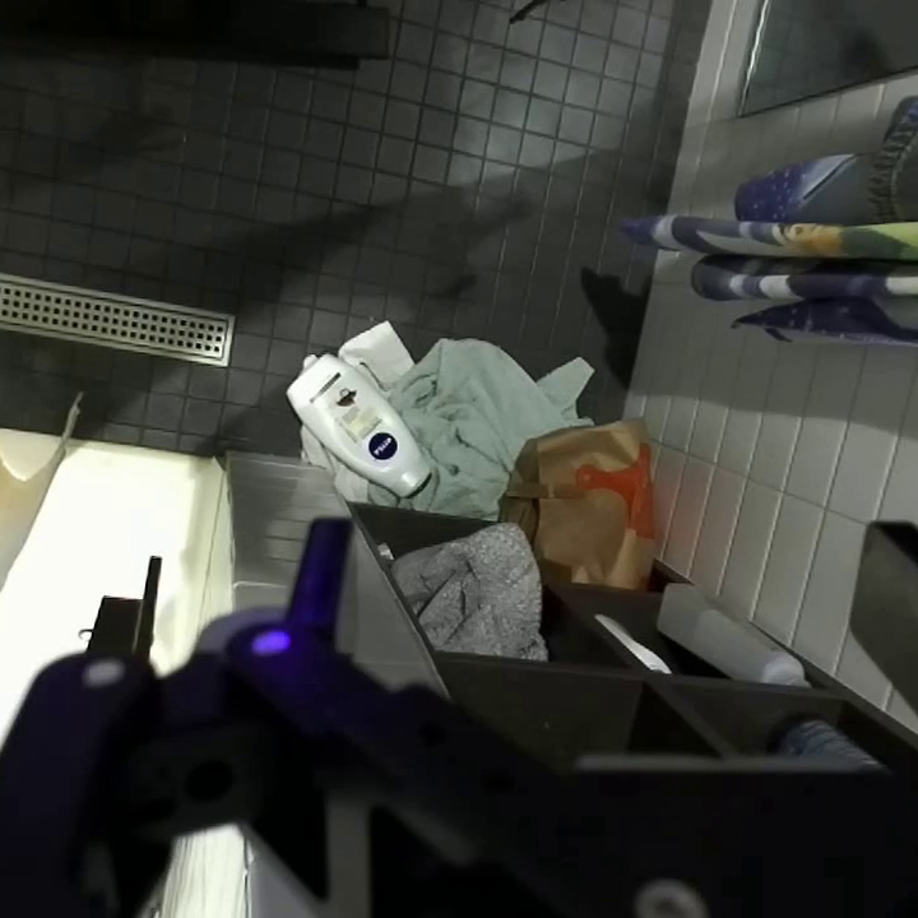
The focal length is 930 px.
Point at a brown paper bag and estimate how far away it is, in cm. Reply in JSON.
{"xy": [574, 501], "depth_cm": 120.4}
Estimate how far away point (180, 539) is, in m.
1.076
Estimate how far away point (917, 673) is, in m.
0.141
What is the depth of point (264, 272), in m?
1.310
